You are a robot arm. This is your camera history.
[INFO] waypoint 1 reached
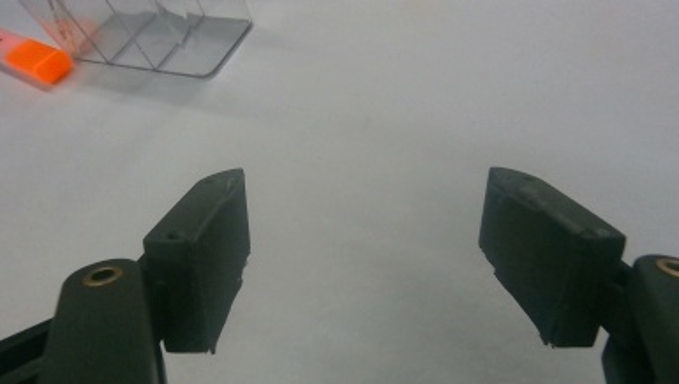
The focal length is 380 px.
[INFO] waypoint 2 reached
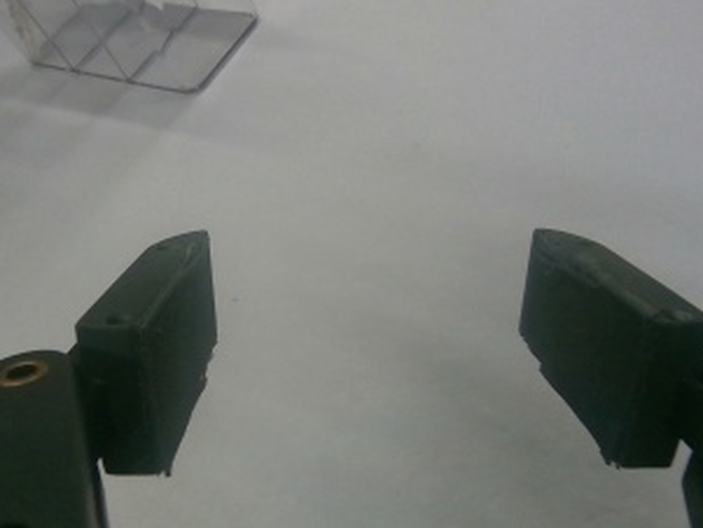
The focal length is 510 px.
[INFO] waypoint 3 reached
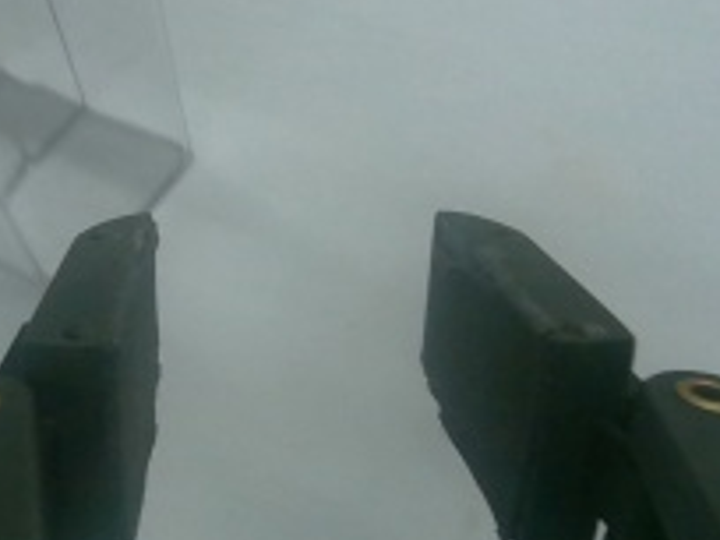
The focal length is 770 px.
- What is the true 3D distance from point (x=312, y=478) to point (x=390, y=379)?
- about 0.029 metres
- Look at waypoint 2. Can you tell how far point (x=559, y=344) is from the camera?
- about 0.088 metres
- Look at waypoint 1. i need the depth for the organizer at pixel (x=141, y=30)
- about 0.217 metres
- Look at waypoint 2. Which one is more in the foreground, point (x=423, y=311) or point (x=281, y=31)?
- point (x=423, y=311)
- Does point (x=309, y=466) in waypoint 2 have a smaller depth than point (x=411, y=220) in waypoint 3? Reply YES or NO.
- YES
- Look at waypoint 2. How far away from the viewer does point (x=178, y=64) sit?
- about 0.220 metres
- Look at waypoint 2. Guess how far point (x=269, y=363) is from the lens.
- about 0.149 metres
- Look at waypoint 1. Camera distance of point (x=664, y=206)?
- about 0.143 metres
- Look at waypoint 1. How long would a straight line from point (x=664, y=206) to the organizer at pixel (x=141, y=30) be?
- about 0.264 metres
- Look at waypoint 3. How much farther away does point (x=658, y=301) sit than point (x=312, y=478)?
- about 0.030 metres
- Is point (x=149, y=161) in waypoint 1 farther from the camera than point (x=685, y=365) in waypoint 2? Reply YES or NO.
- YES
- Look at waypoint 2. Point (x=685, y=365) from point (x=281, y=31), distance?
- about 0.225 metres
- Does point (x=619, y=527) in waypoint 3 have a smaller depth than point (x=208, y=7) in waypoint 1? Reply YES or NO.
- YES
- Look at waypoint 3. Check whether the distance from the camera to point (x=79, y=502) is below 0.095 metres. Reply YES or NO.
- YES
